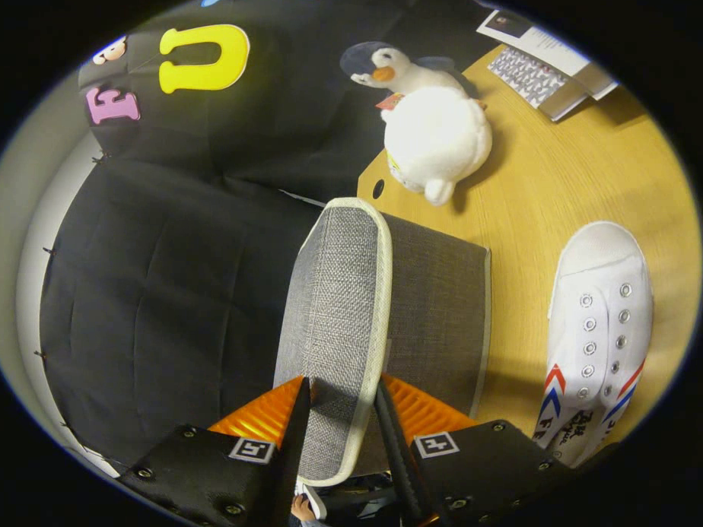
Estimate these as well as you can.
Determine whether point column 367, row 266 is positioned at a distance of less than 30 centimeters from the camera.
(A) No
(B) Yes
(B)
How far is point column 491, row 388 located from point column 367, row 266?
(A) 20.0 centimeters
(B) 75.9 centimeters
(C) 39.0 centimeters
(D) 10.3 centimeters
(A)
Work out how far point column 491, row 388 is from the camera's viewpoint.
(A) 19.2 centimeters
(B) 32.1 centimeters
(A)
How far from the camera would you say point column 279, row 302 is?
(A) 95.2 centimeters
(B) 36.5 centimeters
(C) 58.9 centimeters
(A)
